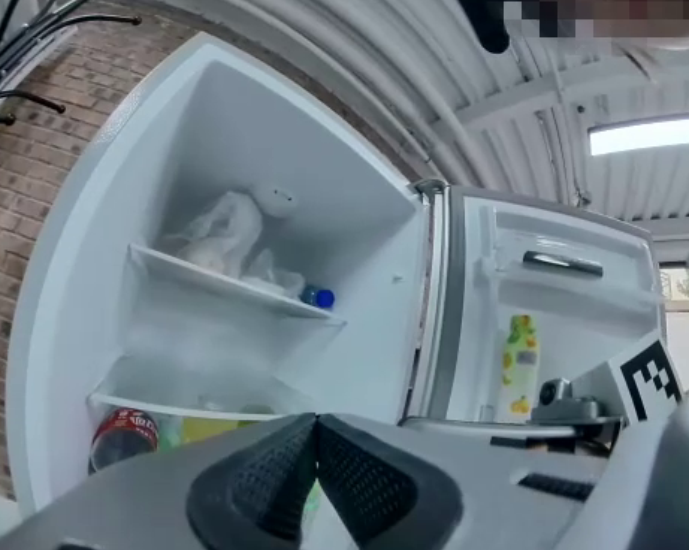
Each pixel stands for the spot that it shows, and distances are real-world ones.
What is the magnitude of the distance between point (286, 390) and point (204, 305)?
0.315m

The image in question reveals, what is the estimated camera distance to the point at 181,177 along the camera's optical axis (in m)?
0.382

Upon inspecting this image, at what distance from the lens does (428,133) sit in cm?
138.4

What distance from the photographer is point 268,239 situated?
60.0cm

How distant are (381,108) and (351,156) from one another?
4.077ft

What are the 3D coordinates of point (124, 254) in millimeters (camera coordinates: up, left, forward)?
(38, 295, 228)

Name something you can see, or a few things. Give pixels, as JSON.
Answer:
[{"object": "corrugated roof", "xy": [320, 18]}]

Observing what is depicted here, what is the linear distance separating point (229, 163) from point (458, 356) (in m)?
0.494

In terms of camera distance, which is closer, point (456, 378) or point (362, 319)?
point (456, 378)

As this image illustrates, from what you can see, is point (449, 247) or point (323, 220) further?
point (323, 220)

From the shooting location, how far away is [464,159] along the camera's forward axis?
1.588 metres

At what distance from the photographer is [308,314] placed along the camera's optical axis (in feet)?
1.759

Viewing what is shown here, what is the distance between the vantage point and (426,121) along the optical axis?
1.346 meters

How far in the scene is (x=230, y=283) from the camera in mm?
326

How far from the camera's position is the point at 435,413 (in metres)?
0.274

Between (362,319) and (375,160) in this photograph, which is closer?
(375,160)

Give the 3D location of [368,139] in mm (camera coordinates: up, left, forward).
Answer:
(869, -164, 1377)

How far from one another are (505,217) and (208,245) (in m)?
0.546
